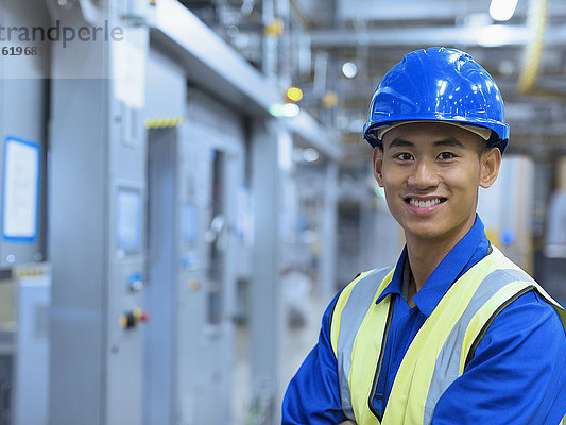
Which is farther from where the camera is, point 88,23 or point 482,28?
point 482,28

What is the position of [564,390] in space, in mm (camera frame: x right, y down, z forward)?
(525, 332, 1221)

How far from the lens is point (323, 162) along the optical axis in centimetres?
1273

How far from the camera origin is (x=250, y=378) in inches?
239

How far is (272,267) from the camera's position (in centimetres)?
559

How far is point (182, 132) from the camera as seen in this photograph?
12.6ft

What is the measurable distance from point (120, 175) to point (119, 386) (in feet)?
3.00

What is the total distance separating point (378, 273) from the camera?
5.16 ft

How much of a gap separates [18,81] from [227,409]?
3256 mm

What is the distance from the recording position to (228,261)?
16.5 feet

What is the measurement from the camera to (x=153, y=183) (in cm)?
383

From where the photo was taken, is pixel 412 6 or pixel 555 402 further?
pixel 412 6

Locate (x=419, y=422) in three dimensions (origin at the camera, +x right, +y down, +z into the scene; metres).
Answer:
(0.25, 0.39, 1.21)

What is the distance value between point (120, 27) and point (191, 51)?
2.54 ft

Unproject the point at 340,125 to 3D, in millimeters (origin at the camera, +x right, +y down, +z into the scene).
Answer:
(885, -1336, 10114)

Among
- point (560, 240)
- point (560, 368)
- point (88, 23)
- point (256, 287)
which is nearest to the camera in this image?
point (560, 368)

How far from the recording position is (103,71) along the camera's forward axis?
8.81 feet

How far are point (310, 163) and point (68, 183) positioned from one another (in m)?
10.5

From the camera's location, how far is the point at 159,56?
3.49 metres

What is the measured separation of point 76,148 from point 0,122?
13.8 inches

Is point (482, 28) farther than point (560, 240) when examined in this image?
No

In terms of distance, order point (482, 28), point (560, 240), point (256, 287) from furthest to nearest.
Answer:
point (560, 240)
point (482, 28)
point (256, 287)

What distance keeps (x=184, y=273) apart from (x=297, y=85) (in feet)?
12.1
